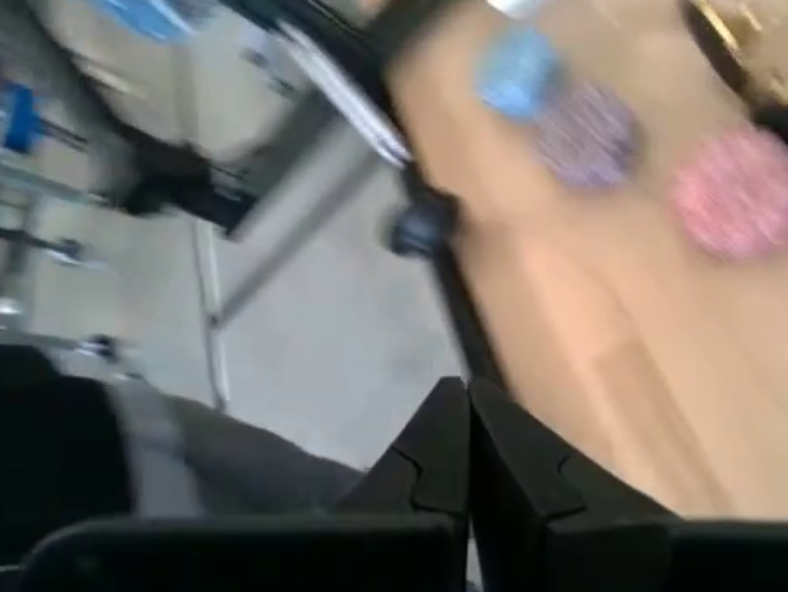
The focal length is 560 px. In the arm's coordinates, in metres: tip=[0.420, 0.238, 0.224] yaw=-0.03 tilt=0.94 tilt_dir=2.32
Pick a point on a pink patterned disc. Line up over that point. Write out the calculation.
Pink patterned disc: pixel (738, 187)
Where the gripper would land: (772, 433)
Gap right in the image ≈ 0.009 m (measured parallel to the ground, though from here the point appears left of the landing spot)
Gap up in the image ≈ 0.119 m
Image right, in the arm's axes = (cos(yaw), sin(yaw)) = (cos(-0.03), sin(-0.03)) = (1.000, -0.030)
Image up, in the arm's axes = (-sin(yaw), cos(yaw)) = (0.030, 1.000)
Move = gap right * image right + gap up * image up = 0.009 * (1.000, -0.030) + 0.119 * (0.030, 1.000) = (0.013, 0.119) m
New position = tip + move = (0.420, 0.238) + (0.013, 0.119) = (0.433, 0.357) m
Distance to move = sqrt(0.013^2 + 0.119^2) = 0.120 m
Lined up to begin with (within 0.02 m)? 0.120 >= 0.02, so no
